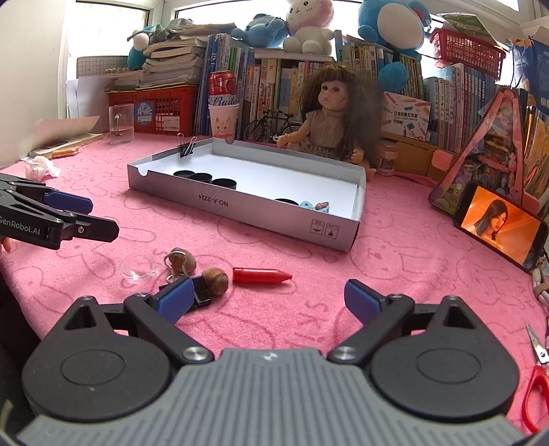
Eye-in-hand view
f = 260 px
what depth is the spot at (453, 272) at About 22.5 centimetres.
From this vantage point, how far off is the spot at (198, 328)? About 15.0 centimetres.
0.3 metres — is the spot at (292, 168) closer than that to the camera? No.
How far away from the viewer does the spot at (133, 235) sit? About 22.8 centimetres.
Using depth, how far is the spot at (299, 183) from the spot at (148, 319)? About 34.9 centimetres.
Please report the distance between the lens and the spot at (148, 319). About 7.2 centimetres.
